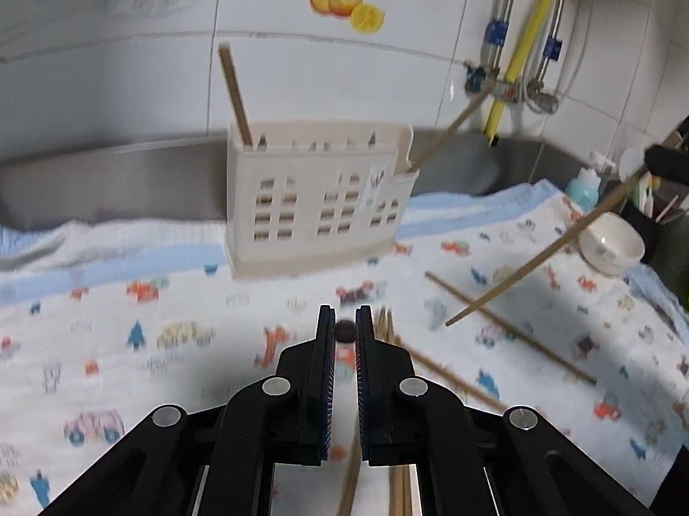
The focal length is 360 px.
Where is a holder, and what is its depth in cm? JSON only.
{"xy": [315, 205], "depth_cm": 32.3}
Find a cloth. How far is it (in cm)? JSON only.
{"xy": [55, 344], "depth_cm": 21.8}
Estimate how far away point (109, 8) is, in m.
0.232
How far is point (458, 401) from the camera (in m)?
0.073
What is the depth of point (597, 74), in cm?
51.8
